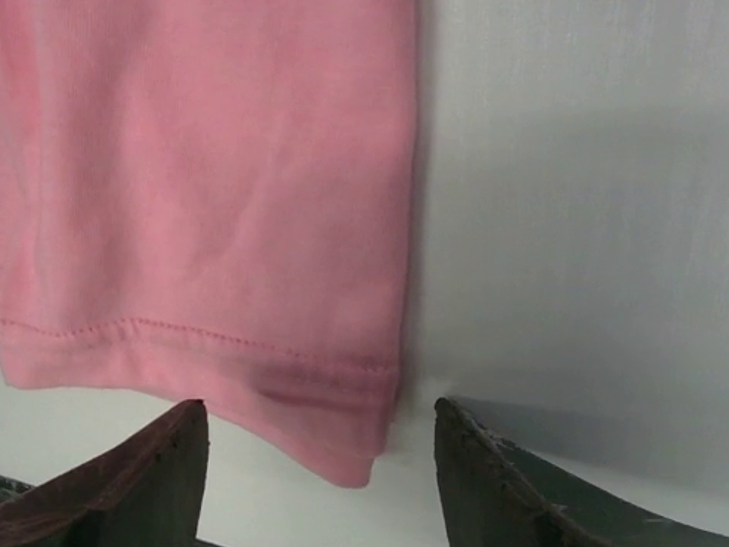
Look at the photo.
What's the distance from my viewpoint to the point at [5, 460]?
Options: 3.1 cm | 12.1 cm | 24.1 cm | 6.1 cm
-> 24.1 cm
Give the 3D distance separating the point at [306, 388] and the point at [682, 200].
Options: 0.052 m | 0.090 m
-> 0.090 m
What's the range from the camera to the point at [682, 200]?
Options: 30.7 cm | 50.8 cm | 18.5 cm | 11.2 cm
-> 11.2 cm
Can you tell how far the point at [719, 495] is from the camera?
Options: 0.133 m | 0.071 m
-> 0.133 m
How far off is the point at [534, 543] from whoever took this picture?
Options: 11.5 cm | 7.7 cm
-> 7.7 cm
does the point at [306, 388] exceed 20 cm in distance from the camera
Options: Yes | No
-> No
